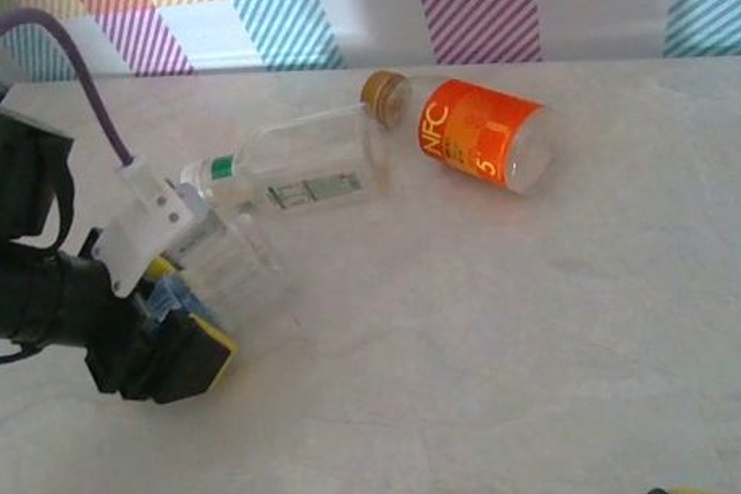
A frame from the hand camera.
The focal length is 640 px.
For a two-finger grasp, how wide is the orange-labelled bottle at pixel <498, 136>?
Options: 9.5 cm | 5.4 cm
5.4 cm
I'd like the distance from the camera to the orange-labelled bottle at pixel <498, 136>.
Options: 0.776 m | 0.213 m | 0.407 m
0.407 m
